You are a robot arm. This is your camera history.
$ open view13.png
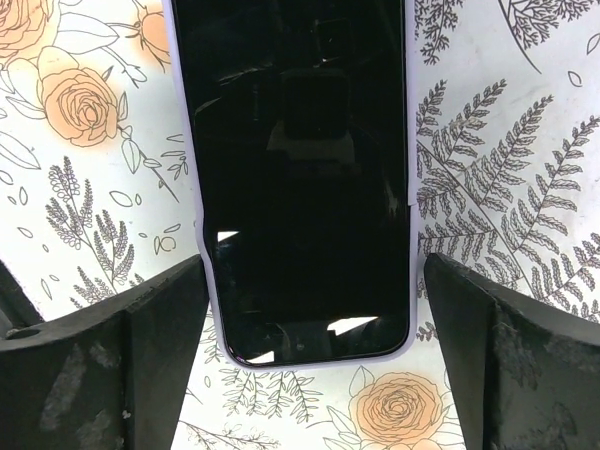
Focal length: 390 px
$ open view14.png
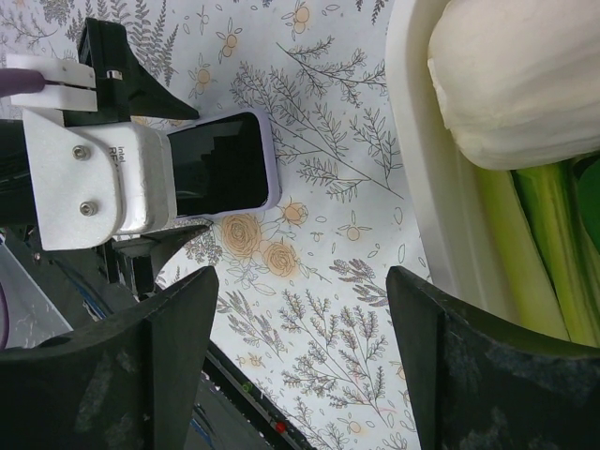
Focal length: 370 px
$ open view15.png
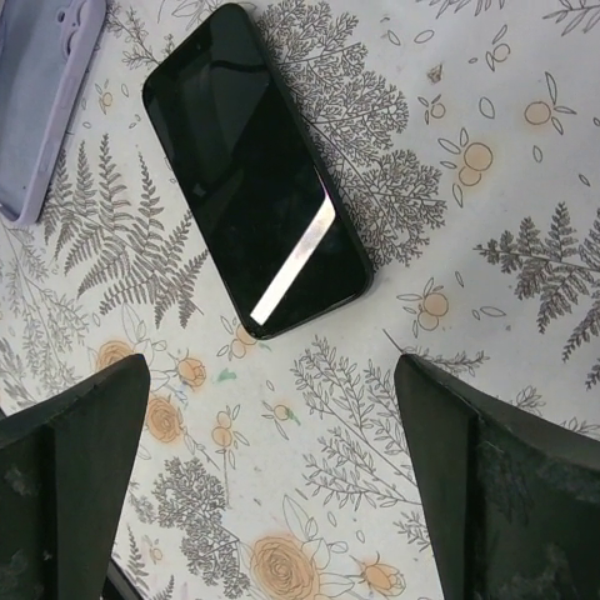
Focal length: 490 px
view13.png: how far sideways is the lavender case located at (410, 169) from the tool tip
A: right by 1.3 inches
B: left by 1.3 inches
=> A
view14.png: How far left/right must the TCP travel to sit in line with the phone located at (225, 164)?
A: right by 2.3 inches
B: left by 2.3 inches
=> B
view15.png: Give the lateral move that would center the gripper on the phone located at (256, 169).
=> left by 0.2 inches
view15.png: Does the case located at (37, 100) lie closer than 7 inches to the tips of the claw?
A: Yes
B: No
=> B
